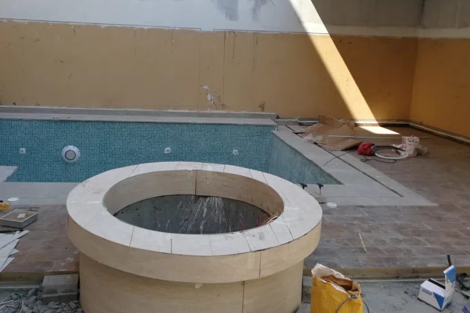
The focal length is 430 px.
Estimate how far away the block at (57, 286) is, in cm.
253.9
